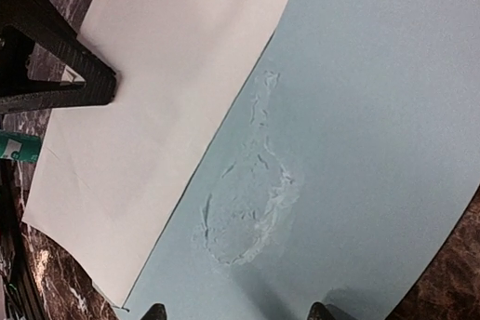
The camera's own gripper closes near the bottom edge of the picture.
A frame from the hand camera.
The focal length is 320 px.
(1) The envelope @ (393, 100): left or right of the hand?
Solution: right
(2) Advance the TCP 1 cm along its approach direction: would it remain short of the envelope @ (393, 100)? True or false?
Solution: true
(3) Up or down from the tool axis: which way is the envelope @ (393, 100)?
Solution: up
